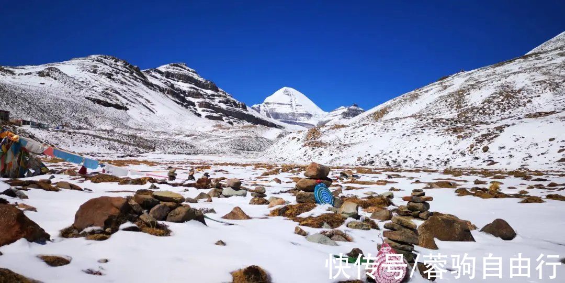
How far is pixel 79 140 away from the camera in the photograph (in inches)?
1638

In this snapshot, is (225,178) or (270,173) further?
(270,173)

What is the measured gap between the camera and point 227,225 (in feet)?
18.8

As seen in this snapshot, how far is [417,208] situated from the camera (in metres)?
7.21

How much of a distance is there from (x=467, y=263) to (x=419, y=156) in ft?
75.8

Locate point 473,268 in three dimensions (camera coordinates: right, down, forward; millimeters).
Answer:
(3093, 2058, 4434)

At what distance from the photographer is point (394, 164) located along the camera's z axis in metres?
25.4

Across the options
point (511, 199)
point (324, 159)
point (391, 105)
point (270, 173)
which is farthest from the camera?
point (391, 105)

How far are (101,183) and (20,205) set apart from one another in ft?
18.8

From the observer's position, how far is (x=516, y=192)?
394 inches

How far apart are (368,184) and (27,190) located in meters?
12.6

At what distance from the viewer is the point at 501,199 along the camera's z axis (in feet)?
29.1

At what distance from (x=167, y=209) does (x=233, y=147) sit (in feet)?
221

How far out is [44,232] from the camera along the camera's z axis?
3877mm

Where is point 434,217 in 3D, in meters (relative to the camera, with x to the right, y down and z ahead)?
(3.27, 1.62, 5.86)

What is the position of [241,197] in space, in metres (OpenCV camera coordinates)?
(-1.40, 1.91, 9.30)

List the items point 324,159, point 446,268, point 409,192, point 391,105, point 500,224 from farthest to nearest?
point 391,105
point 324,159
point 409,192
point 500,224
point 446,268

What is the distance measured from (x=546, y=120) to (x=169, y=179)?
3085 cm

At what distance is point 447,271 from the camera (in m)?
4.29

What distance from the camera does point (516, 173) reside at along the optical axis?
1545cm

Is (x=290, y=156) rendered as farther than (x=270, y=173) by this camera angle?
Yes

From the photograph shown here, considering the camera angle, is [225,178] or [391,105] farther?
[391,105]

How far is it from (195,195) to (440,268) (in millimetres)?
7511
